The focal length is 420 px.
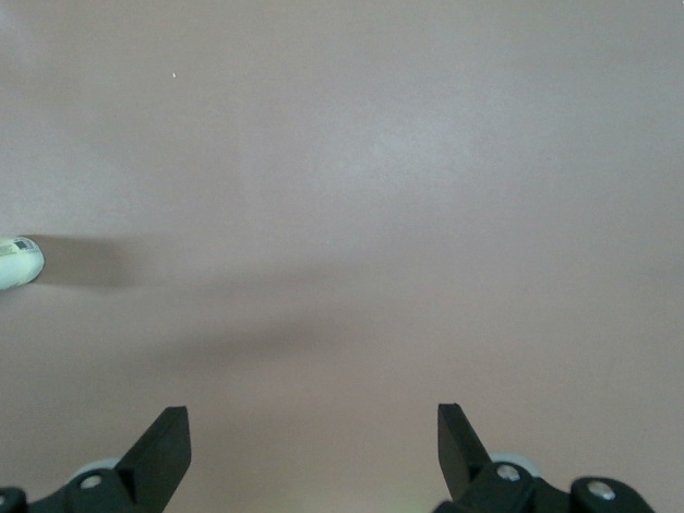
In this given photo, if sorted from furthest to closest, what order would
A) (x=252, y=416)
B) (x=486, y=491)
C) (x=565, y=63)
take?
(x=252, y=416), (x=565, y=63), (x=486, y=491)

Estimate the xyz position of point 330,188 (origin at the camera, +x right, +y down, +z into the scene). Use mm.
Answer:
(-18, -100, 622)

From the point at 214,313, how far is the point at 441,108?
455 mm

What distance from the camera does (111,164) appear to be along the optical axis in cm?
61.7

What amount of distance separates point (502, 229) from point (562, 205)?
95mm

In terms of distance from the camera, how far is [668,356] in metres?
0.657

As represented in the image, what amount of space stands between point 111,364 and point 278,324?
0.274m

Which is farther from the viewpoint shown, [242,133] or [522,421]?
[522,421]

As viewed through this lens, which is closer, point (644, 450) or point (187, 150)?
point (187, 150)

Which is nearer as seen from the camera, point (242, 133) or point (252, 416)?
point (242, 133)

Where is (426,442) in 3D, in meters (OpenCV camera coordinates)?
(0.136, 0.300, 0.678)

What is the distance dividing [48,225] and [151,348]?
0.240 metres

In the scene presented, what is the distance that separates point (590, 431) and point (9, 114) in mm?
1014

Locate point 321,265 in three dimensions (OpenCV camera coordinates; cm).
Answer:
(-3.1, 1.4, 63.8)

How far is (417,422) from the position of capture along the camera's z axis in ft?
2.208

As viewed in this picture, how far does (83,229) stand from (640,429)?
929mm

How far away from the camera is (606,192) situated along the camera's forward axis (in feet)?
2.039

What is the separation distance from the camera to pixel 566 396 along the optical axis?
0.667 m

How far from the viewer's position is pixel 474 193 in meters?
0.623

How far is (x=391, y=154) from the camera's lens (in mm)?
615

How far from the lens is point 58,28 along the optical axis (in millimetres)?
591

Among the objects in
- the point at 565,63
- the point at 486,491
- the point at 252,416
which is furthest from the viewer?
the point at 252,416

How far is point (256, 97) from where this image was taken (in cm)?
60.3
